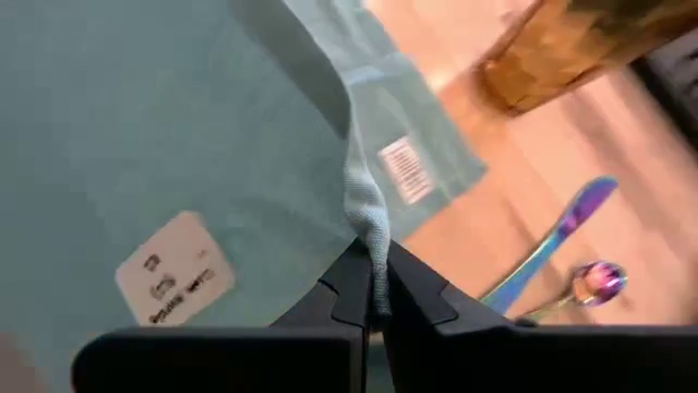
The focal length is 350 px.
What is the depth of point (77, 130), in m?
0.180
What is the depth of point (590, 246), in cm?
28.8
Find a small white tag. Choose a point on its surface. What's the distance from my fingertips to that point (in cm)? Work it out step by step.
Where the fingertips would meet: at (383, 258), depth ≈ 10.9 cm
Small white tag: at (408, 174), depth ≈ 24.4 cm
Forward = object depth − fingertip depth = 24.4 − 10.9 = 13.5 cm
Right of the fingertips ≈ 3.0 cm
Down from the fingertips ≈ -3.5 cm
Distance = √(forward² + right² + down²) = √(13.5² + 3.0² + (-3.5)²) = 14.3 cm
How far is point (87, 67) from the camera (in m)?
0.189
